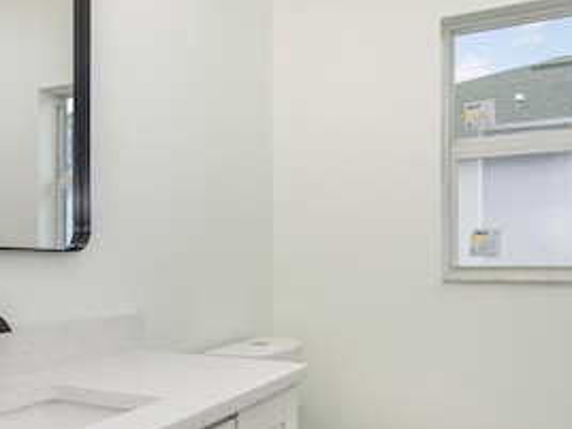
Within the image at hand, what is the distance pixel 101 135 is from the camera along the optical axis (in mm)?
1662

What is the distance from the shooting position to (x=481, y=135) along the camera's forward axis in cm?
242

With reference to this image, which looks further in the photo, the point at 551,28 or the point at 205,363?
the point at 551,28

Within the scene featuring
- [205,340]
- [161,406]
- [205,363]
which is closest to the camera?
[161,406]

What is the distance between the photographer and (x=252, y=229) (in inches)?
97.1

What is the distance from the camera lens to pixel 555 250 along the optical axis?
230cm

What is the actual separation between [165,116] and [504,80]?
1265mm

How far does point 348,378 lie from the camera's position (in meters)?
2.46

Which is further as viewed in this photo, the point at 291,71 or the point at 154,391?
the point at 291,71

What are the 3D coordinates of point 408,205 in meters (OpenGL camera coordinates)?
(0.44, 0.03, -2.41)

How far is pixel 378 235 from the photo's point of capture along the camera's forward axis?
8.03 feet

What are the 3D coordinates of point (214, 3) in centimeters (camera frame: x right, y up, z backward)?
(-26, 74, -224)

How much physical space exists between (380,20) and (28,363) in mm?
1822

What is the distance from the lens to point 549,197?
2.33 m

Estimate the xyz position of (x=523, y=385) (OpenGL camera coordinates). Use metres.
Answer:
(0.80, -0.59, -2.23)

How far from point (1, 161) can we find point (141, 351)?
652 mm

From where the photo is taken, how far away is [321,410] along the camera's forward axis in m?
2.49

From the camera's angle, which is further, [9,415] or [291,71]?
[291,71]

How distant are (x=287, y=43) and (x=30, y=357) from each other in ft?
5.74

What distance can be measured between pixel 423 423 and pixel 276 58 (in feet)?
5.08

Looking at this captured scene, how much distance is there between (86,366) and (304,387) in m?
1.24

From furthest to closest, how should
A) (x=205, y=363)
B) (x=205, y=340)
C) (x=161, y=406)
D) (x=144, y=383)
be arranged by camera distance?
(x=205, y=340) → (x=205, y=363) → (x=144, y=383) → (x=161, y=406)

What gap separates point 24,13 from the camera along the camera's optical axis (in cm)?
143
